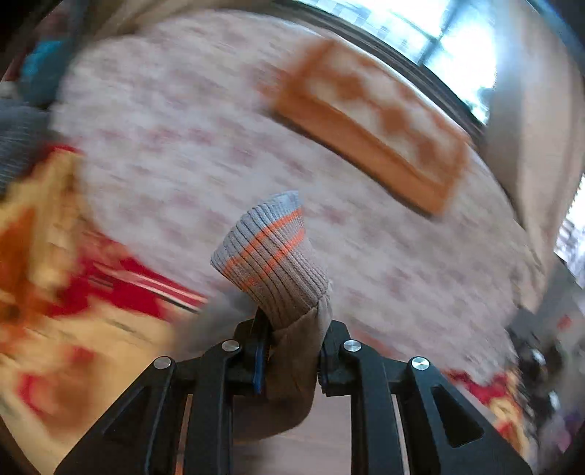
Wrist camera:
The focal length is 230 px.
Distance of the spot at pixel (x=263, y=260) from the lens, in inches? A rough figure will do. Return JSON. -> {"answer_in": 3}
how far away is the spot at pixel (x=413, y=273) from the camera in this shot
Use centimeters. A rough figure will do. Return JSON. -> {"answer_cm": 43}
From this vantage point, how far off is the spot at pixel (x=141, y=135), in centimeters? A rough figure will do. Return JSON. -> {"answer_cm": 29}
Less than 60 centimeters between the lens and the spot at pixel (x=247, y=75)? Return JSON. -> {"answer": true}
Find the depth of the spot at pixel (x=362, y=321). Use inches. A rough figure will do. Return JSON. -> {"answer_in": 15}
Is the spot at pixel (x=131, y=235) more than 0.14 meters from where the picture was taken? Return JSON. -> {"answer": true}
